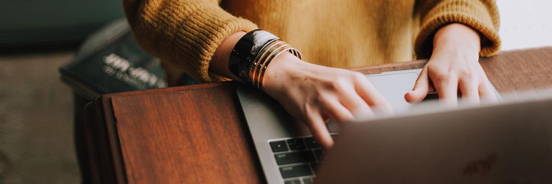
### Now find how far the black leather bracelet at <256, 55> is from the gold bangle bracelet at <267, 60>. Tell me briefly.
My estimate is 0.4 in.

